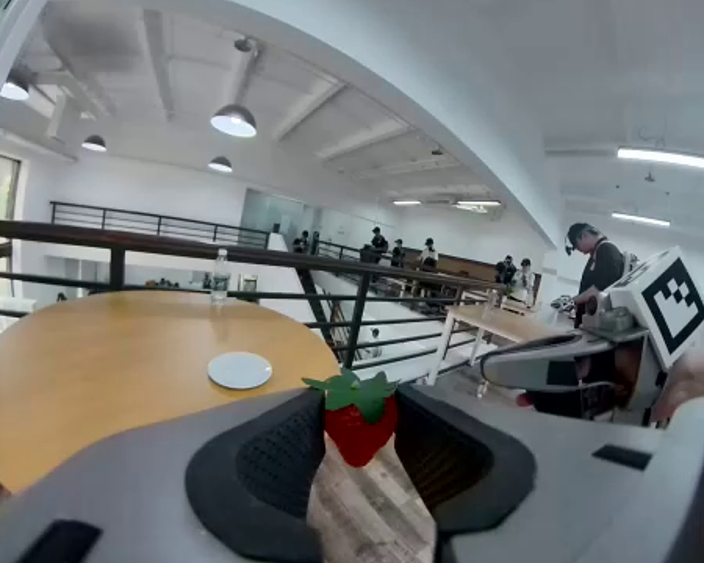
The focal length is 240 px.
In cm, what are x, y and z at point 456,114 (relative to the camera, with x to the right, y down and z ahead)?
(85.6, -136.9, 159.0)

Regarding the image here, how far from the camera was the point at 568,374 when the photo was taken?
5.05 inches

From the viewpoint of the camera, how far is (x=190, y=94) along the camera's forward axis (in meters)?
3.343

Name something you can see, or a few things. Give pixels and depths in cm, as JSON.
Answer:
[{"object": "plate", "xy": [240, 371], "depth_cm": 52.2}, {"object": "toy strawberry", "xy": [360, 424], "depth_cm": 9.5}]

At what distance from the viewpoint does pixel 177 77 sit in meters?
2.762

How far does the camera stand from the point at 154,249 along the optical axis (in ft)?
2.733

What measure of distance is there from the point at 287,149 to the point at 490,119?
5.508m

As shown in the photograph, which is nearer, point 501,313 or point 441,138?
point 441,138

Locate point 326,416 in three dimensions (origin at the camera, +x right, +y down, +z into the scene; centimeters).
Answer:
(-1.1, 6.0, 9.7)

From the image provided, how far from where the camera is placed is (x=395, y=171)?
5.780 m

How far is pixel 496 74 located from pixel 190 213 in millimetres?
6592

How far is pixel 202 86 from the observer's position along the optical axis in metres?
3.139

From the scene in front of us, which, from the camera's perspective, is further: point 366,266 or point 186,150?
point 186,150

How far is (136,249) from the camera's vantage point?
0.793 metres

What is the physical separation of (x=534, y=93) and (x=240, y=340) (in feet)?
12.426

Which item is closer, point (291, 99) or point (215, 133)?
point (291, 99)

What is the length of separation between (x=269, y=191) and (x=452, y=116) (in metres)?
5.547

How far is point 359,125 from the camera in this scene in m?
4.475
